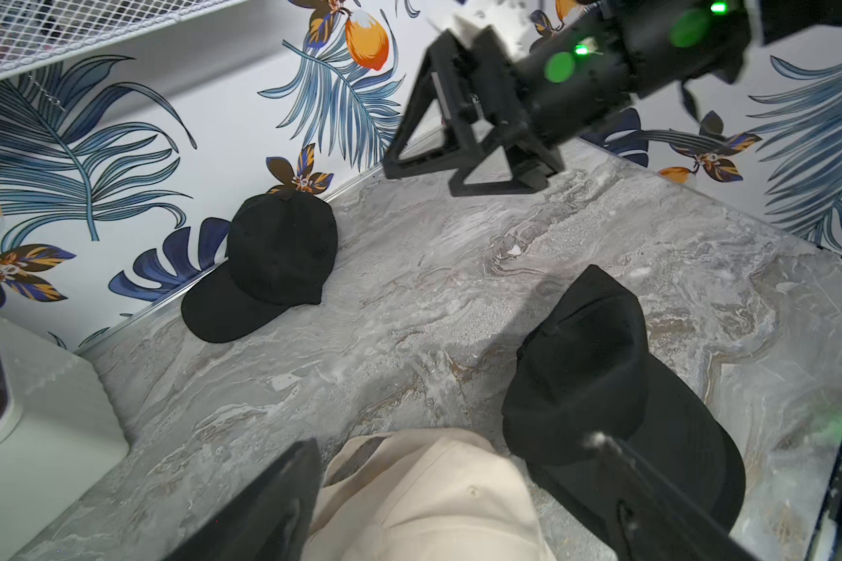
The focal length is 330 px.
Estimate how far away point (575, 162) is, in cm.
62.0
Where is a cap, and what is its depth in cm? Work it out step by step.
Position in the image: (273, 272)
Opposite edges: (227, 247), (317, 304)
Apparent span = √((317 - 227)² + (304 - 247)²) = 107 px
Actual span ≈ 14.4 cm
Depth = focal length · actual span / apparent span = 330 · 14.4 / 107 = 44.4 cm
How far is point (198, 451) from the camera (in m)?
0.367
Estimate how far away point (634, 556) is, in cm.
8.2
